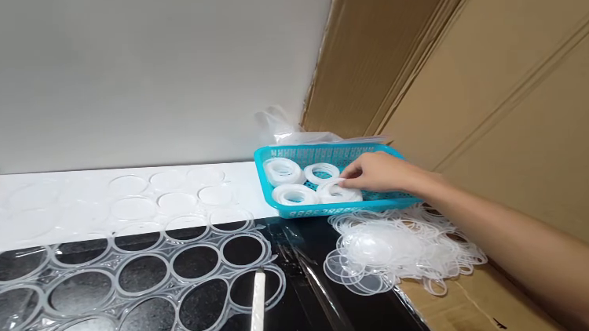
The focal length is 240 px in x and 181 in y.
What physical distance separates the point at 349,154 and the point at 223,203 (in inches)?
11.38

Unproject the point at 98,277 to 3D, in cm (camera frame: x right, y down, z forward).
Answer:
(-23.1, 17.3, 25.2)

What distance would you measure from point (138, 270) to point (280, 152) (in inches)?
13.36

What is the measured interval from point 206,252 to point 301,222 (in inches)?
6.18

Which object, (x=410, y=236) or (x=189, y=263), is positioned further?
(x=410, y=236)

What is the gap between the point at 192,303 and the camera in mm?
238

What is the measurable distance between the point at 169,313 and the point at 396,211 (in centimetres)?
38.5

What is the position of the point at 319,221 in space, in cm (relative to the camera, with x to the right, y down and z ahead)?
(4.2, 12.3, 38.7)

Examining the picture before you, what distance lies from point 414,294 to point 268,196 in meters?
0.261

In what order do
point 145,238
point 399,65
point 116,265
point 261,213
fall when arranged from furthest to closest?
point 399,65, point 261,213, point 145,238, point 116,265

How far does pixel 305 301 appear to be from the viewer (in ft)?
0.848

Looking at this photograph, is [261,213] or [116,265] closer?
[116,265]

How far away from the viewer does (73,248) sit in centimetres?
28.0

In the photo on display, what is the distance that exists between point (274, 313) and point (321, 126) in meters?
0.430

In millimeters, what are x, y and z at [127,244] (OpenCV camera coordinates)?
(-222, 139, 297)

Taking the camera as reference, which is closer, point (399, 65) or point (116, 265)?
point (116, 265)

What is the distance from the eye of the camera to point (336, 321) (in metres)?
0.242

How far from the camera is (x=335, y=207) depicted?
1.255 feet

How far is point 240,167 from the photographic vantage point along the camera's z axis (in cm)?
49.3

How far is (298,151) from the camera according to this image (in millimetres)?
493

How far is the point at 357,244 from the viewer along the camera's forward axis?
33.3cm

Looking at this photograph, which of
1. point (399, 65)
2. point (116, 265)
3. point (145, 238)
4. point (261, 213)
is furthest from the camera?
point (399, 65)

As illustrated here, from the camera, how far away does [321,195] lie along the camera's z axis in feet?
1.325
